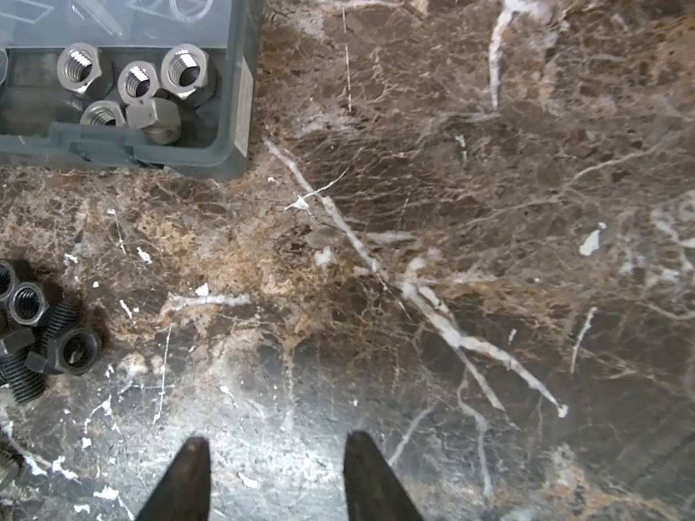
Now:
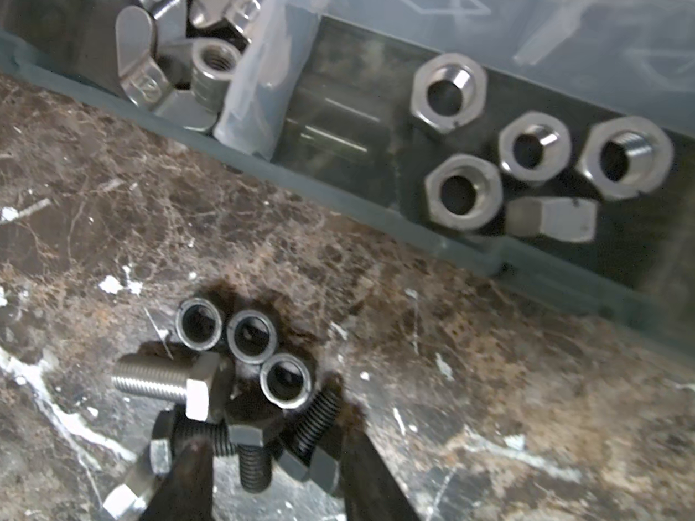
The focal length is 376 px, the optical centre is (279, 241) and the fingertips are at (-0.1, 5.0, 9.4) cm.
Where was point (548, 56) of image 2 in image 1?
[120, 25]
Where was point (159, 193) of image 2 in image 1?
out of view
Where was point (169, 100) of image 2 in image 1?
out of view
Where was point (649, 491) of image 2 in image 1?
[293, 289]
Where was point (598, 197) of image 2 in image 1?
[180, 99]
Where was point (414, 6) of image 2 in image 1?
[27, 20]
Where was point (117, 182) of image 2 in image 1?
out of view
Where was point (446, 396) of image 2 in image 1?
[151, 276]
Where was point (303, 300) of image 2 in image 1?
[43, 245]
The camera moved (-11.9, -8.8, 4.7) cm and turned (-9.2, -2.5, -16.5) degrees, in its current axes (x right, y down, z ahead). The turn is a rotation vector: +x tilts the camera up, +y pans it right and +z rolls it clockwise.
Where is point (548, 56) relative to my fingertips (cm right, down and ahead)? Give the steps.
Same point in image 1: (120, 25)
Lens distortion: small
With the camera's turn undone = (120, 25) rotated by (9.2, 2.5, 16.5) degrees = (204, -100)
Parallax in x = 204 - 548 = -344 px
Pixels from centre = 204 - 279 = -75 px
Depth = (focal length · move right - pixels from centre · move ahead) / parallax = (376 · (-11.9) - (-75) · 4.7) / (-344) = (-4474.4 - (-352.5)) / (-344) = -4121.9 / (-344) = 12.0 cm
Right of the camera ≈ 8.6 cm
Down from the camera ≈ -5.6 cm
Offset = (right, down, depth) - fingertips = (8.6, -5.6, 12.0) - (-0.1, 5.0, 9.4) = (8.7, -10.6, 2.6) cm
Between the fingers? no
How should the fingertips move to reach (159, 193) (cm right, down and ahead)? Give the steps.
Same point in image 1: out of view, so can't triangulate
Estimated depth ≈ 16.8 cm
Right of the camera = (x - centre x) · depth / focal length = (159 - 279) · 16.8 / 376 = -5.4 cm
Down from the camera = (y - centre y) · depth / focal length = (193 - 241) · 16.8 / 376 = -2.1 cm
Offset = (right, down, depth) - fingertips = (-5.4, -2.1, 16.8) - (-0.1, 5.0, 9.4) = (-5.3, -7.1, 7.4) cm
Between the fingers? no
